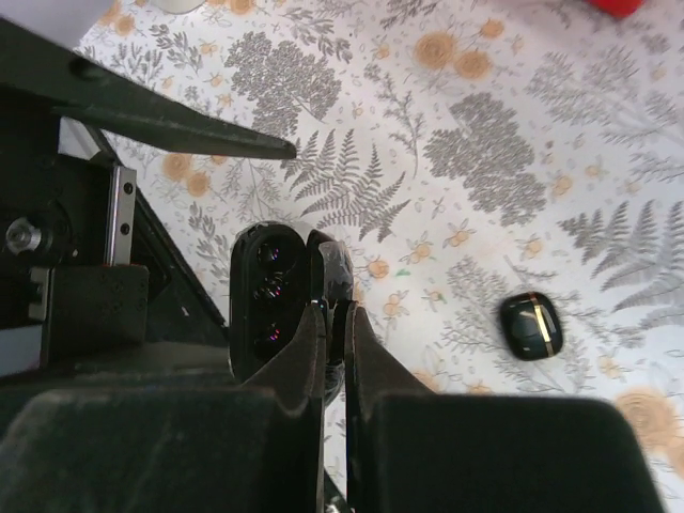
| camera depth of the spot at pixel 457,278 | 37.1 cm. |
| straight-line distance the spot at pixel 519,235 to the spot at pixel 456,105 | 13.7 cm. |
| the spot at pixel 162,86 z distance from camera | 50.3 cm. |
